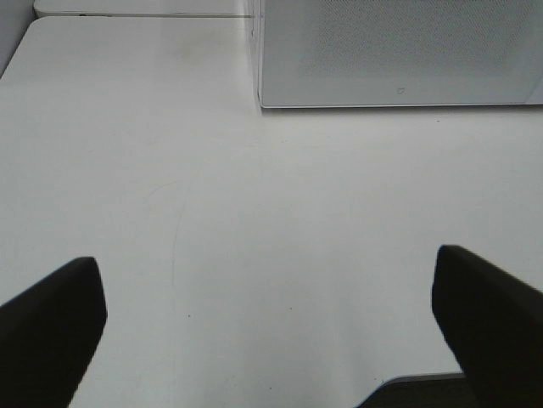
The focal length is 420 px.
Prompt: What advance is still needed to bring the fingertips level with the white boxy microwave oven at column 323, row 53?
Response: 0.387 meters.

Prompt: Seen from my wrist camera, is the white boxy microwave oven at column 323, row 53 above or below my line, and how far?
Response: 0.044 meters up.

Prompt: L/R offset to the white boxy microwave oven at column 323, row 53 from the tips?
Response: 0.065 meters right.

